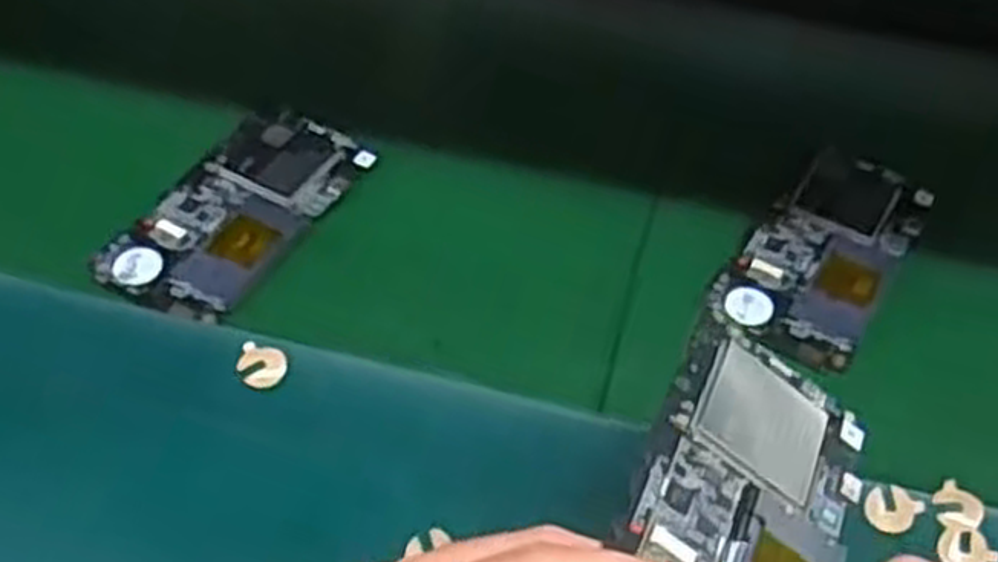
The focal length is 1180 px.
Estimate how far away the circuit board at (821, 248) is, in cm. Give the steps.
Opposite edges: (869, 160), (768, 347)
Physical span ≈ 9.4 cm
Span in pixels = √((869 - 768)² + (347 - 160)²) = 213 px
Distance = focal length × physical span / span in pixels = 1180 × 9.4 / 213 = 52.1 cm
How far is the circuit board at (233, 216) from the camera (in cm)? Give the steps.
Opposite edges: (141, 303), (322, 123)
Physical span ≈ 11.3 cm
Span in pixels = √((322 - 141)² + (303 - 123)²) = 255 px
Distance = focal length × physical span / span in pixels = 1180 × 11.3 / 255 = 52.3 cm
